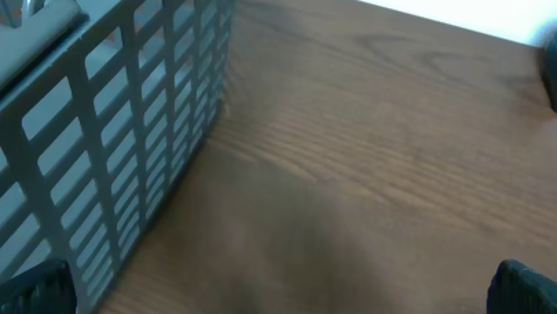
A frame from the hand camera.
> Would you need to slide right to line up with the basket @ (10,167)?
No.
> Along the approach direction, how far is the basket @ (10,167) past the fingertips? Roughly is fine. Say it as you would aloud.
Six centimetres.
